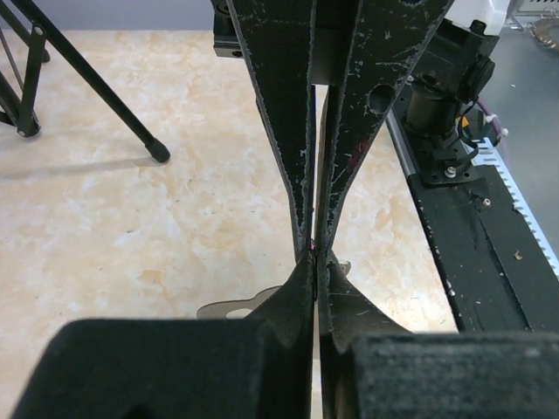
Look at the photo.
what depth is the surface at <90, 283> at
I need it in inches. I'd say 14 inches.
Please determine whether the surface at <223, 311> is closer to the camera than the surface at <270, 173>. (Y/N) Y
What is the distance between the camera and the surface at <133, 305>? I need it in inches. I'd estimate 14 inches.
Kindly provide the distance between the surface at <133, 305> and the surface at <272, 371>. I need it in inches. That's roughly 13 inches.
